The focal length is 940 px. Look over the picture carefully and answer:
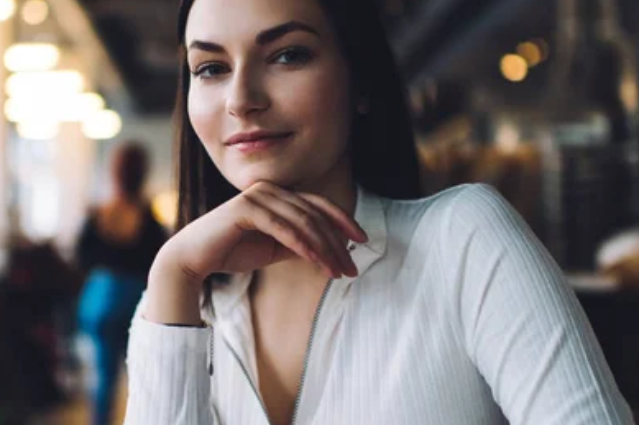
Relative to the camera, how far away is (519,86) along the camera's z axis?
8.78m

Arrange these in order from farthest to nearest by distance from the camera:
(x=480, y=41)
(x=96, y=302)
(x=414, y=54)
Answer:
1. (x=414, y=54)
2. (x=480, y=41)
3. (x=96, y=302)

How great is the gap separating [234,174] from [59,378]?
7.02m

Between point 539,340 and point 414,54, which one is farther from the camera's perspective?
point 414,54

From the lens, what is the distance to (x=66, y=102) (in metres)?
11.9

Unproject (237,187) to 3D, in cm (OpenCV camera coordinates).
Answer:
(-10, -3, 114)

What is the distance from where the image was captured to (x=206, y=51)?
1064 mm

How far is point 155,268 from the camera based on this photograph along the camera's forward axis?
42.2 inches

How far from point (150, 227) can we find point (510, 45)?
514 centimetres

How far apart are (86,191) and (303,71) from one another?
14882mm

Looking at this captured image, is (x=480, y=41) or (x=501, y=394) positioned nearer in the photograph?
(x=501, y=394)

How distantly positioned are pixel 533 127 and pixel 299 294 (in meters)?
7.48

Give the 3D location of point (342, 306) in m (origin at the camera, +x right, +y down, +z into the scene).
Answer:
(0.03, 0.11, 1.07)

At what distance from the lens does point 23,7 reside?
1022cm

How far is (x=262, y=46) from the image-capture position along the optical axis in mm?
1044

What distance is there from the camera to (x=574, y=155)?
691 centimetres

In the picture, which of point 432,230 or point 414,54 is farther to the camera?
point 414,54

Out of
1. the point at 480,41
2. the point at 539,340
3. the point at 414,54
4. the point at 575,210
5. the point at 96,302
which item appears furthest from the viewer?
the point at 414,54

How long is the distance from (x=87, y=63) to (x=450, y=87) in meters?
9.29

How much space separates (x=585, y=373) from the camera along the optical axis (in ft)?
2.99

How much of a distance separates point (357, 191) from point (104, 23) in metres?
10.7

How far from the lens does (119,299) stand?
448 cm

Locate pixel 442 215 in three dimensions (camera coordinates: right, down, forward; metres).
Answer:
(0.14, 0.00, 1.07)
